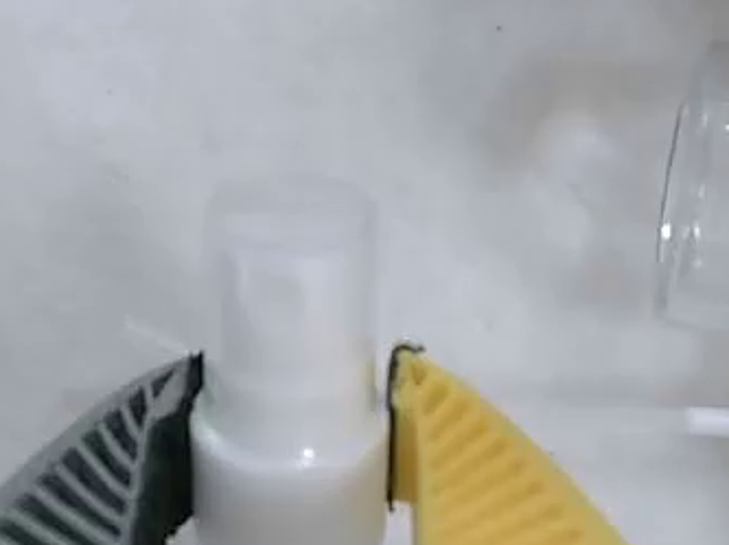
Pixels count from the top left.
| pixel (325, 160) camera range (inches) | 7.3 |
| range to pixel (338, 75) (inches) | 7.3 |
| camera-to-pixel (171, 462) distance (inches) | 4.7 |
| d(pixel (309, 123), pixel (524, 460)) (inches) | 3.6 |
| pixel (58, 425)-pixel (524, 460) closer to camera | pixel (524, 460) |
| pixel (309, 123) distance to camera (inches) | 7.3 |
